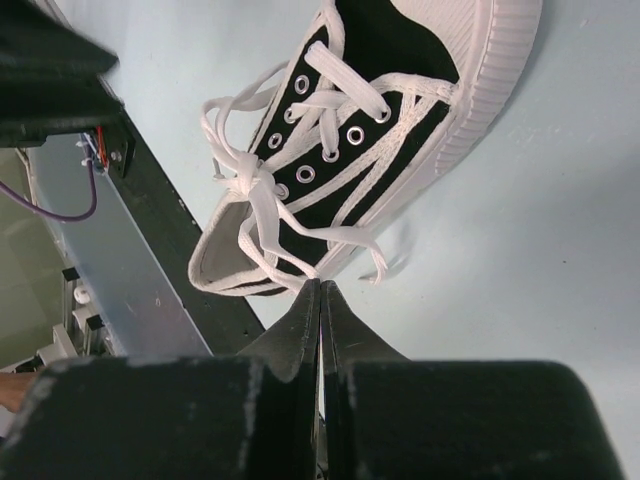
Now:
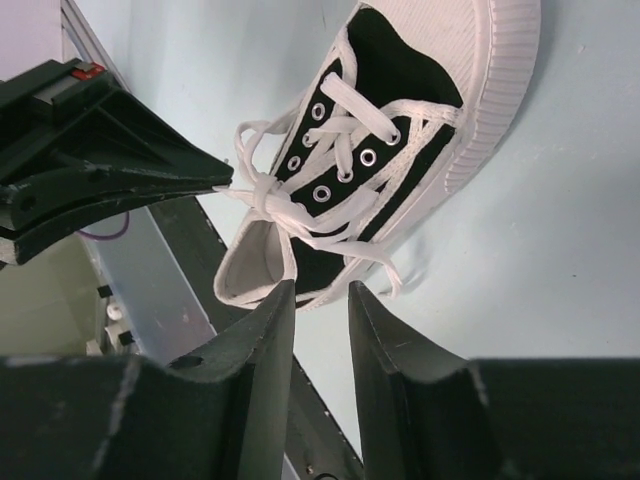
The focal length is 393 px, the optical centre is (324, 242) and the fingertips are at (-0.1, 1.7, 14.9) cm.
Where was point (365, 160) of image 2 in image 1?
[352, 138]
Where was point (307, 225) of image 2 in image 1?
[289, 208]
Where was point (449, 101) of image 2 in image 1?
[444, 76]
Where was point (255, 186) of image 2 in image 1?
[233, 165]
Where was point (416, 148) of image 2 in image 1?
[407, 126]
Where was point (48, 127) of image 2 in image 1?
out of view
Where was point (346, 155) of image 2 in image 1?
[332, 133]
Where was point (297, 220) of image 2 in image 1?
[278, 202]
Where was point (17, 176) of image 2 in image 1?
out of view
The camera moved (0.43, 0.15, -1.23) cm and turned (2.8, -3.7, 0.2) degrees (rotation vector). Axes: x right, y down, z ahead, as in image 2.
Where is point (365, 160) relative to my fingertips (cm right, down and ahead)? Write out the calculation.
Match in image 1: (352, 138)
Lens distortion: small
With the camera's turn undone = (352, 138) rotated by (-2.8, 3.7, -0.2) degrees = (377, 158)
Disparity in x = 377 - 365 = 12 px
Pixels from centre = 377 - 324 = 53 px
Depth = (focal length * move right - pixels from centre * move ahead) / disparity = (393 * 0.43 - 53 * (-1.23)) / 12 = (168.99 - (-65.19)) / 12 = 234.18 / 12 = 19.5 cm
Right of the camera = (x - centre x) * depth / focal length = (365 - 324) * 19.5 / 393 = 2.0 cm
Down from the camera = (y - centre y) * depth / focal length = (160 - 242) * 19.5 / 393 = -4.1 cm
Offset = (right, down, depth) - fingertips = (2.0, -4.1, 19.5) - (-0.1, 1.7, 14.9) = (2.1, -5.8, 4.6) cm
Is that point where the fingertips would close? no
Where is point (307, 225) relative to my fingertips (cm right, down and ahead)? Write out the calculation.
Match in image 1: (289, 208)
Lens distortion: small
With the camera's turn undone = (289, 208) rotated by (-2.8, 3.7, -0.2) degrees = (314, 227)
Disparity in x = 314 - 307 = 7 px, too small to triangulate
Estimated depth ~ 19.5 cm
Right of the camera = (x - centre x) * depth / focal length = (307 - 324) * 19.5 / 393 = -0.8 cm
Down from the camera = (y - centre y) * depth / focal length = (225 - 242) * 19.5 / 393 = -0.8 cm
Offset = (right, down, depth) - fingertips = (-0.8, -0.8, 19.5) - (-0.1, 1.7, 14.9) = (-0.7, -2.5, 4.6) cm
Is that point where the fingertips would close? no
